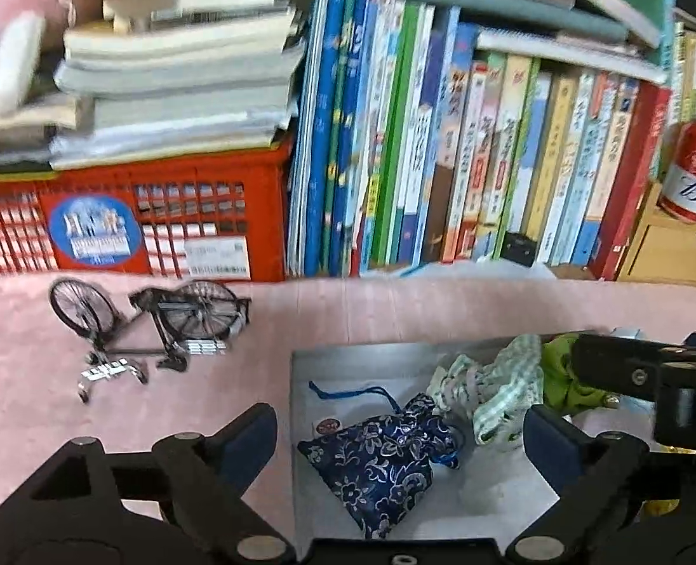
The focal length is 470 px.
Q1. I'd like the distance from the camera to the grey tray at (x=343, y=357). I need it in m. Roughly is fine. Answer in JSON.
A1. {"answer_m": 0.34}

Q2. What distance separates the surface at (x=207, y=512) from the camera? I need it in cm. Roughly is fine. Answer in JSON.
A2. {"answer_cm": 7}

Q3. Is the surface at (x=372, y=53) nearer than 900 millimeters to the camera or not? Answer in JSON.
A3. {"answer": true}

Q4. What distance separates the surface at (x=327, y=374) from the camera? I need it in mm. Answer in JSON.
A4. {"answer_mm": 344}

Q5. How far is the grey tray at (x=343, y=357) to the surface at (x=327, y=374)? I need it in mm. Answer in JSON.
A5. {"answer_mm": 19}

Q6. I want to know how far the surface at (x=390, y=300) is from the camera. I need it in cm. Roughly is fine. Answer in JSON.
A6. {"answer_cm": 44}

